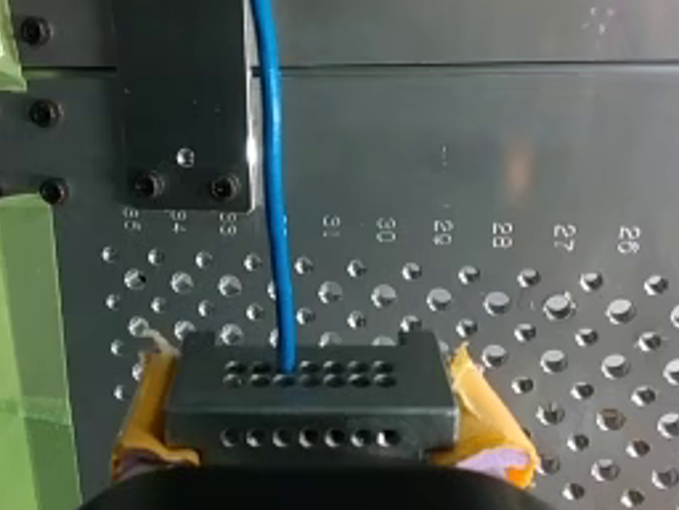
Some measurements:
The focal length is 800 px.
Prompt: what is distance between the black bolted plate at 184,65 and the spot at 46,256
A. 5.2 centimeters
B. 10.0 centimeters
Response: B. 10.0 centimeters

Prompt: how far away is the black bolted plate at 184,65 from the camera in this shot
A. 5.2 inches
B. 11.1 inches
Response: B. 11.1 inches

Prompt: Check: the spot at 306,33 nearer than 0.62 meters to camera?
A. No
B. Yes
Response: B. Yes

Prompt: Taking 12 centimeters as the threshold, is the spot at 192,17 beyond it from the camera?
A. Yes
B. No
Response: A. Yes

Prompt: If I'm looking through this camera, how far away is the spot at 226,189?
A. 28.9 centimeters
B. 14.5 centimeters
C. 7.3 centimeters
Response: A. 28.9 centimeters

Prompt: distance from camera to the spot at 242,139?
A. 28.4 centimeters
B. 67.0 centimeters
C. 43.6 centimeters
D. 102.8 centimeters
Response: A. 28.4 centimeters

